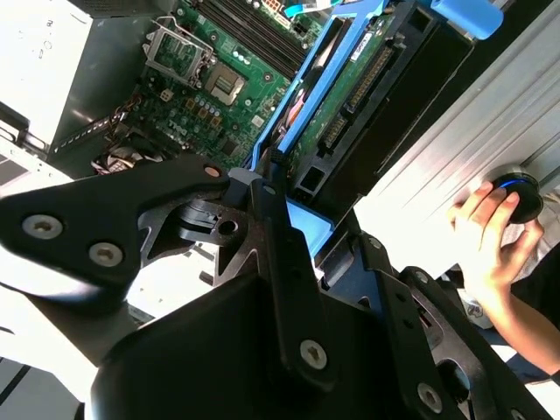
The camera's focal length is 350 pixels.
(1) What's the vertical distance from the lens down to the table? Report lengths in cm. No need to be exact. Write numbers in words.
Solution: forty-five centimetres
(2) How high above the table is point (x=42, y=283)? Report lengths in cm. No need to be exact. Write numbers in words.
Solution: forty centimetres
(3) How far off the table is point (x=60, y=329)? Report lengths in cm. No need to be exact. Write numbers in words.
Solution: forty-one centimetres
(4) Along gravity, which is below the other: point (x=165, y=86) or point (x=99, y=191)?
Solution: point (x=165, y=86)
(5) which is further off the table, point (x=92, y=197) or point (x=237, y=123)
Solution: point (x=92, y=197)
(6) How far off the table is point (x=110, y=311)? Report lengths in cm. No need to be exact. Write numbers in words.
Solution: forty centimetres
